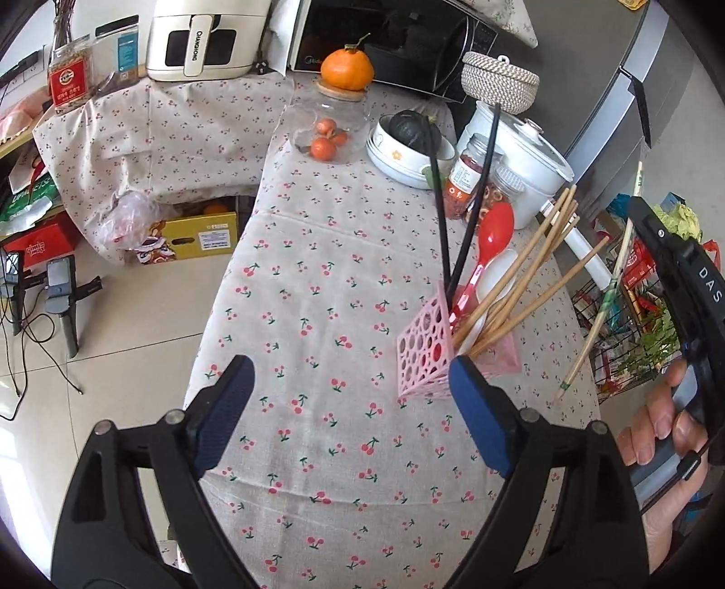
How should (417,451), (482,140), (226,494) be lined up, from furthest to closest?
(482,140), (417,451), (226,494)

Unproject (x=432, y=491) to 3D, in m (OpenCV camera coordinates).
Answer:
(0.079, 0.197, 0.203)

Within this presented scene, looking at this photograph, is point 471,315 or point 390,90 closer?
point 471,315

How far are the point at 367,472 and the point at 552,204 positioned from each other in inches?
20.51

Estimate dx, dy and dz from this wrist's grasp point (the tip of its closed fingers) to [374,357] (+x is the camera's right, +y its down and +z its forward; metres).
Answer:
(0.025, 0.038, 0.143)

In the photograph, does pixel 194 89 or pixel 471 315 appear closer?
pixel 471 315

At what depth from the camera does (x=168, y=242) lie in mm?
540

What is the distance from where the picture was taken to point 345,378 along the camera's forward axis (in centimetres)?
25.3

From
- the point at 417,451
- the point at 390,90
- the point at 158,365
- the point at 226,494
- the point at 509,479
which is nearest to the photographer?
the point at 509,479

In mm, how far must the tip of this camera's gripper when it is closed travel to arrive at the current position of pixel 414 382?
128

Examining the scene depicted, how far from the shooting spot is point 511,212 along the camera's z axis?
187mm

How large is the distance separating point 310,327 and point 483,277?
168 millimetres

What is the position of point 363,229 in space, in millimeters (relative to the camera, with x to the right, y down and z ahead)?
(17, -74, 367)

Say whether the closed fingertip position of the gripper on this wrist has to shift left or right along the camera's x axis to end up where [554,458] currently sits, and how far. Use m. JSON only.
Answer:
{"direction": "right", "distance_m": 0.061}

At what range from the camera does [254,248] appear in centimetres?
30.4

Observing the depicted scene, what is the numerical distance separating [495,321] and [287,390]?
0.636ft

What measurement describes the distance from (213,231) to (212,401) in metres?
0.584

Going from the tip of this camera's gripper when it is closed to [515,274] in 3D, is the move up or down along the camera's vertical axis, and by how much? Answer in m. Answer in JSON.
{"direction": "up", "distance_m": 0.044}

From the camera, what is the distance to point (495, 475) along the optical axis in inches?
8.71

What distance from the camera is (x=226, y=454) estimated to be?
0.598ft

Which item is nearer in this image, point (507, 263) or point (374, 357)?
point (507, 263)

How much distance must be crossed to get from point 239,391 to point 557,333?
0.485 meters

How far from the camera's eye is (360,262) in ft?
1.099

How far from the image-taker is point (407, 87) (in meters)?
0.493

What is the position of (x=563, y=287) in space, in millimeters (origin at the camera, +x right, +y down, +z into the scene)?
(442, 6, 452)

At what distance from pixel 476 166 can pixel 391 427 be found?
370 mm

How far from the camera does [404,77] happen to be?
47.5 centimetres
